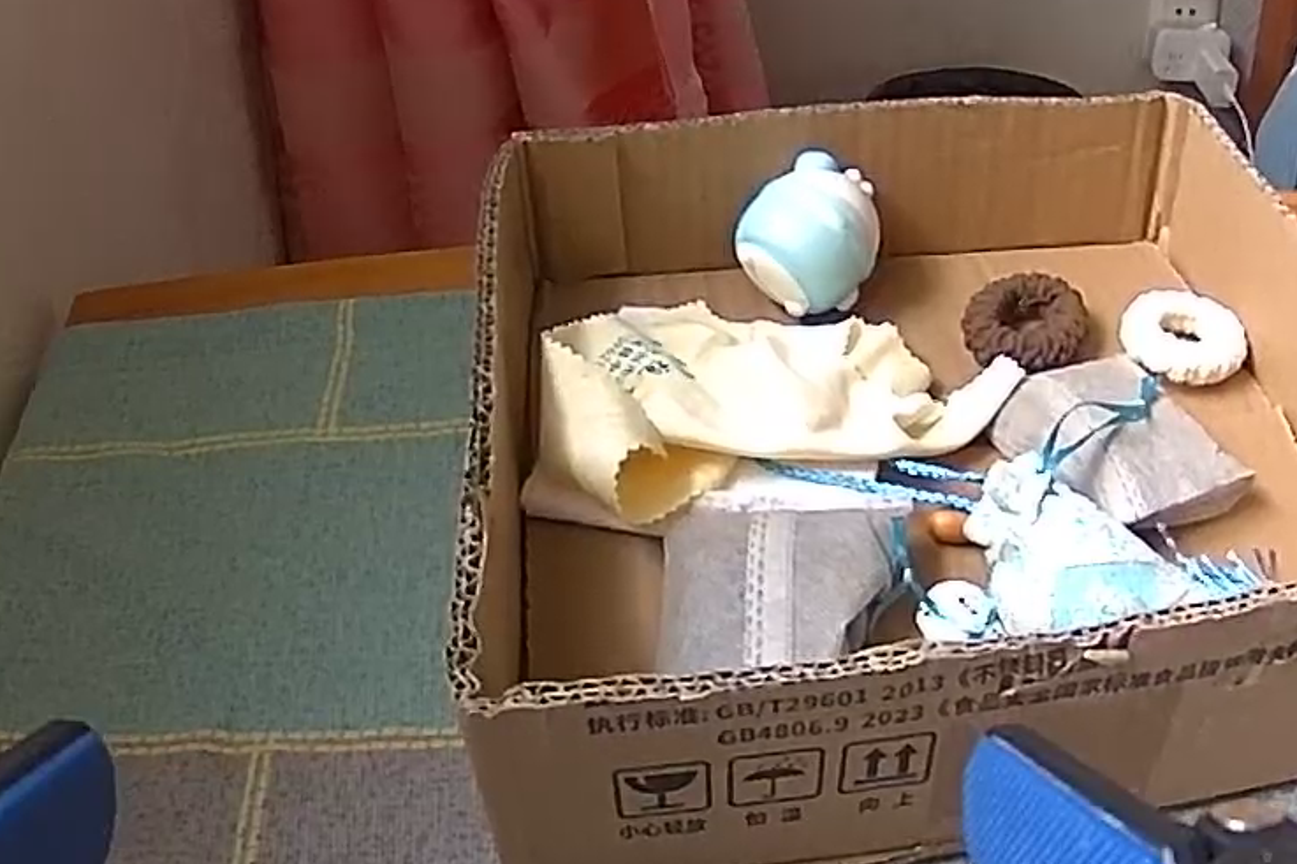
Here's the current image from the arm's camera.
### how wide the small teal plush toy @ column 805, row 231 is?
approx. 5.4 centimetres

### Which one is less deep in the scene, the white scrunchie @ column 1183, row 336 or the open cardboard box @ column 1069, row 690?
the open cardboard box

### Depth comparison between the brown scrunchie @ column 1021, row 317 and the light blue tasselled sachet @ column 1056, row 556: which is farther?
the brown scrunchie

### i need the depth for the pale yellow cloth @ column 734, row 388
approx. 39.4 centimetres

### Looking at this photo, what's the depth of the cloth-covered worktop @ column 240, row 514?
approx. 42.3 centimetres

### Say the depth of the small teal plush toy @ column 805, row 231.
approx. 43.0 centimetres

